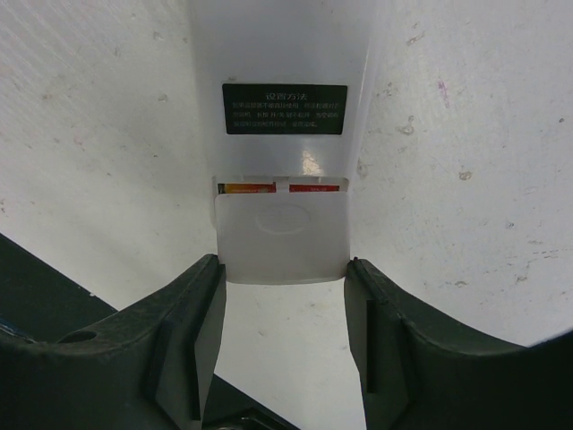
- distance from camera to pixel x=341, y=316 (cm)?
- Its depth is about 23.1 centimetres.
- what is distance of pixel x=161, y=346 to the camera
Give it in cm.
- Approximately 7.1 centimetres.
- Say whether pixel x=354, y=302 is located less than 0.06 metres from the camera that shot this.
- no
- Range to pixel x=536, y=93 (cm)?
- Its depth is about 13.6 centimetres.
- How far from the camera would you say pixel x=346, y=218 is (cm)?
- Close to 14.2 centimetres.
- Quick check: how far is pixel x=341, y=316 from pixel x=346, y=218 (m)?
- I get 0.108 metres.
